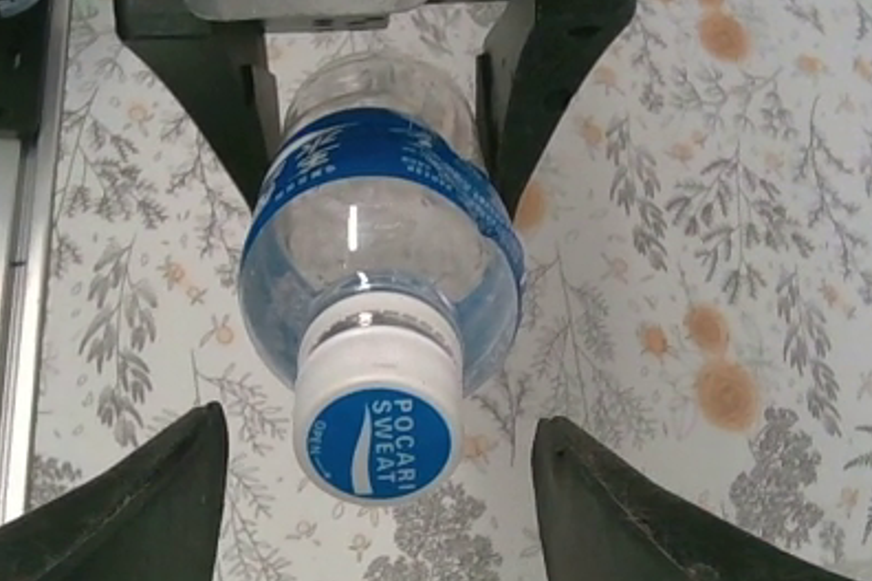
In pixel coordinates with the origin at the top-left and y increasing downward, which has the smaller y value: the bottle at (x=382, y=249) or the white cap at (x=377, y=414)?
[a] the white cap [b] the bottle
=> [b] the bottle
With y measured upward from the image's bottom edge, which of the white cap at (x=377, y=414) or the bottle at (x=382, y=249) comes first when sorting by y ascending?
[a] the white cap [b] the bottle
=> [a] the white cap
